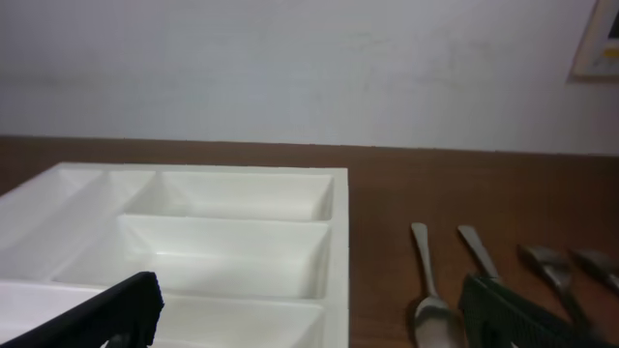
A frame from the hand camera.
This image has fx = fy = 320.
Query: After a quarter turn clockwise of the image, which of the metal utensil near (437, 328) or the utensil handle near (467, 230) lies closer to the left edge?
Result: the metal utensil
Query: Relative to the utensil handle near (467, 230), which way, right or left in the camera view, is the gripper's sideways misalignment?
Result: left
Query: If a wipe transition reveals the image starting from the right edge, is the gripper revealed after or before the utensil handle near (467, 230)?
Result: after
Query: After turning this image 90 degrees to the left, is the metal utensil near (437, 328) in the top or bottom half?
Result: top
Query: To focus on the metal utensil near (437, 328) instead of the utensil handle near (467, 230), should a photographer set the lens nearer or farther?
Result: nearer
